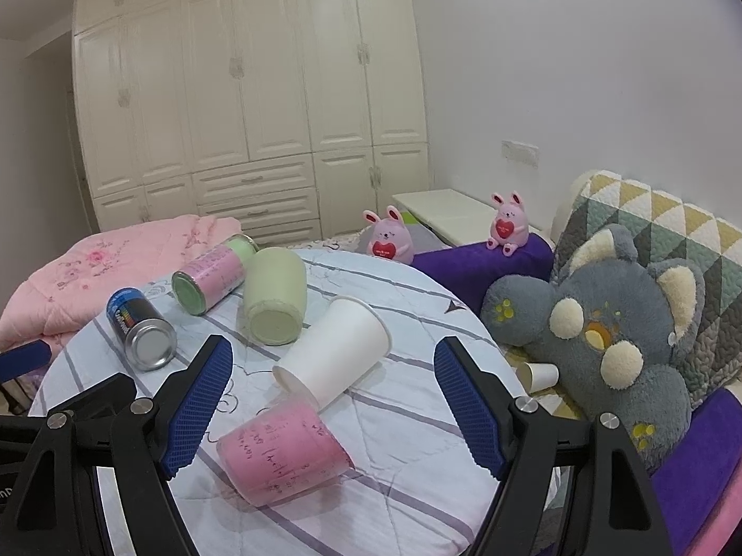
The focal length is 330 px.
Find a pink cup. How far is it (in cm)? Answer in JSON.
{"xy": [285, 453], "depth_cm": 16.1}
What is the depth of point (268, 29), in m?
1.616
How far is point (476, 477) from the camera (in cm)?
17.0
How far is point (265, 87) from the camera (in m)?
1.771
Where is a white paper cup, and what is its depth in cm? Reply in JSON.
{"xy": [338, 360], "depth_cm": 24.5}
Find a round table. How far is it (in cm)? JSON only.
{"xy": [390, 516], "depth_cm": 15.5}
